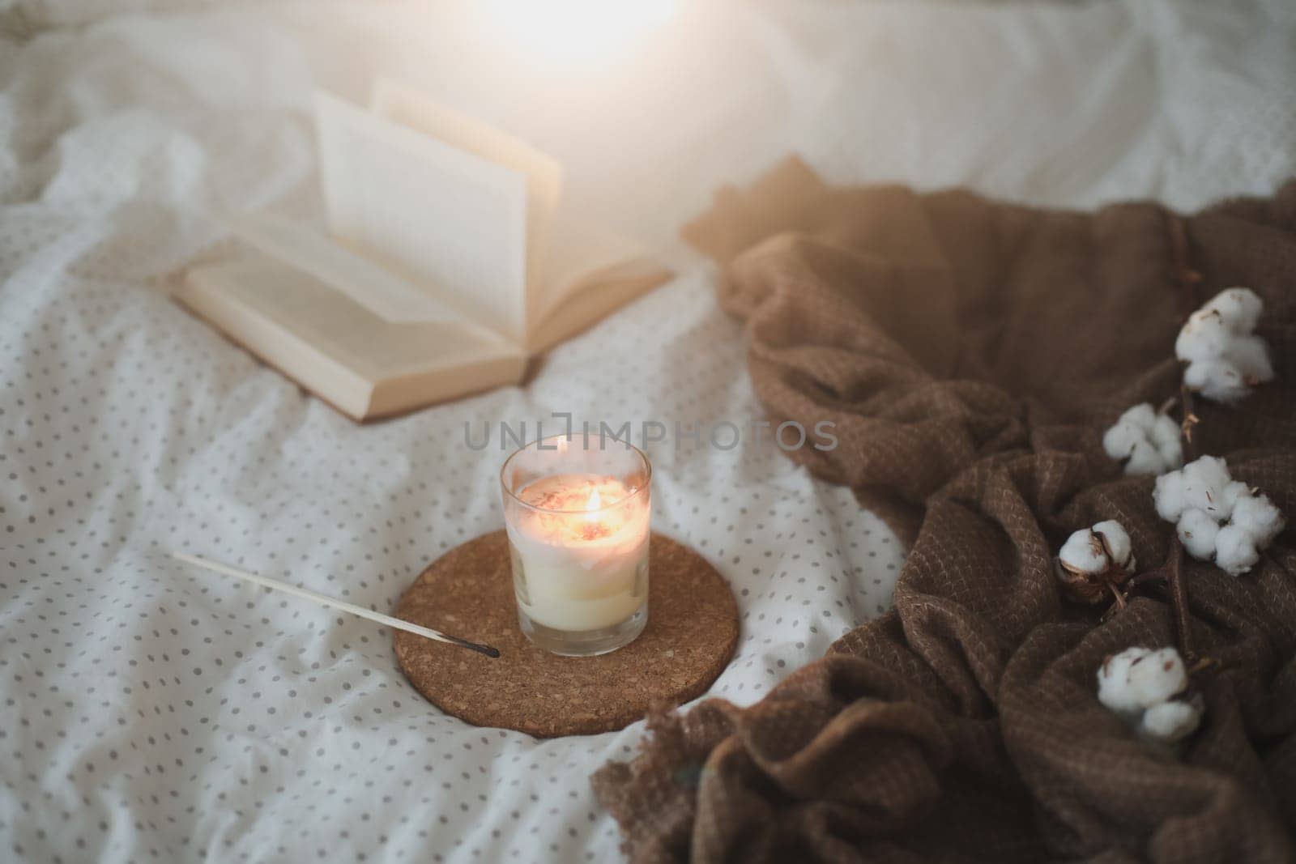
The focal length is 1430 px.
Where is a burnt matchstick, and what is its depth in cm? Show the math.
Pixel: (334, 604)
Endpoints: (172, 555), (498, 653)
Span in the image = sqrt((498 - 172)^2 + (653 - 555)^2) = 340 px
True span: about 17.0 cm
Distance from the camera = focal length * true span / span in the image = 1430 * 17.0 / 340 = 71.5 cm
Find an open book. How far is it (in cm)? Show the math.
Pixel: (418, 261)
Endpoints: (176, 295), (658, 265)
Span in the image = sqrt((658 - 176)^2 + (295 - 265)^2) = 483 px
True span: about 31.9 cm
Distance from the camera = focal length * true span / span in the image = 1430 * 31.9 / 483 = 94.4 cm
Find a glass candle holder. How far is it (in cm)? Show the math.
Pixel: (580, 542)
Endpoints: (572, 438), (585, 656)
Span in the image = sqrt((585 - 572)^2 + (656 - 438)^2) = 218 px
True span: about 10.6 cm
Distance from the camera = focal length * true span / span in the image = 1430 * 10.6 / 218 = 69.5 cm
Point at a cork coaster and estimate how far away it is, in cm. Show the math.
Pixel: (548, 676)
Endpoints: (395, 648), (735, 643)
Span in the image = sqrt((735 - 395)^2 + (648 - 643)^2) = 340 px
True span: about 16.8 cm
Distance from the camera = focal length * true span / span in the image = 1430 * 16.8 / 340 = 70.7 cm
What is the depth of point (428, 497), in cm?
83.1
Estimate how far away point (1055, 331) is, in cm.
94.0
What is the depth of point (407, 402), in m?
0.893
